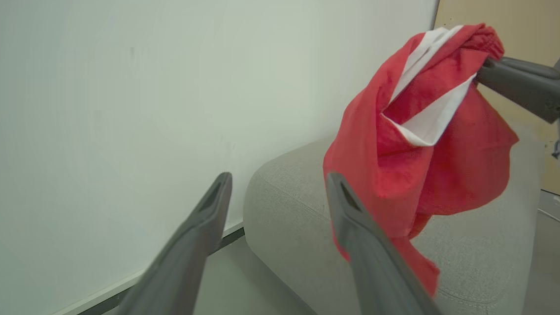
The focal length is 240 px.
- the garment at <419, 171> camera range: 17 centimeters
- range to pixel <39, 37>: 36 centimeters
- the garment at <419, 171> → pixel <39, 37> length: 56 centimeters
